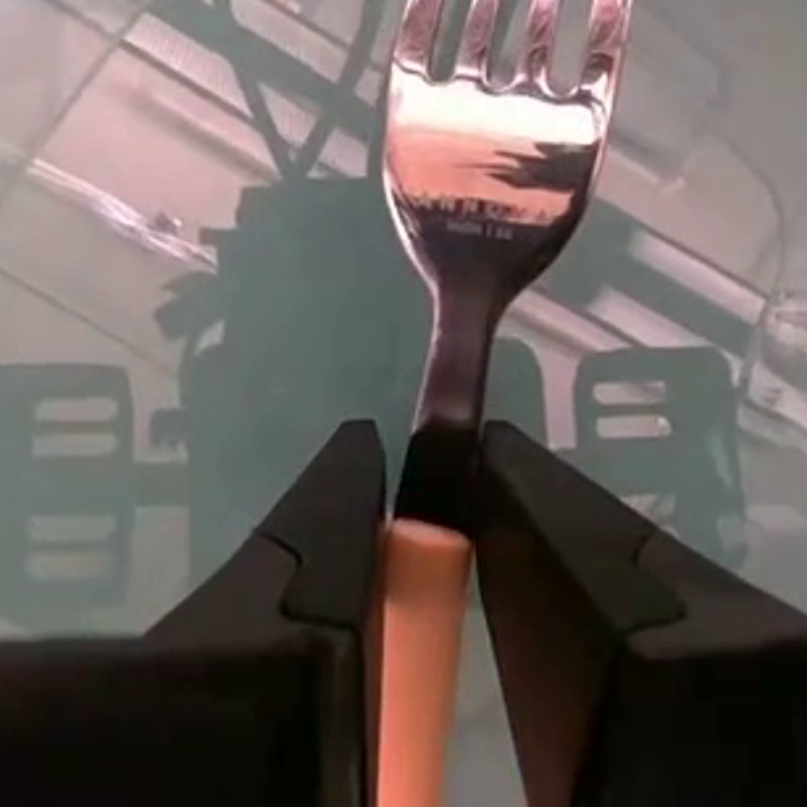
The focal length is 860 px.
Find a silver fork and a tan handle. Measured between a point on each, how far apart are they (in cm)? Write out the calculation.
Silver fork: pixel (492, 135), depth ≈ 9.7 cm
Tan handle: pixel (429, 553), depth ≈ 9.2 cm
Offset in the image plane ≈ 4.7 cm
Depth offset = 9.7 - 9.2 = 0.5 cm
Total distance = sqrt(offset in the image plane^2 + depth offset^2) = sqrt(4.7^2 + 0.5^2) = 4.7 cm
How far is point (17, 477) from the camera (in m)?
0.119
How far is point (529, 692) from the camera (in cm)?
8.3
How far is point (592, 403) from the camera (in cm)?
11.0
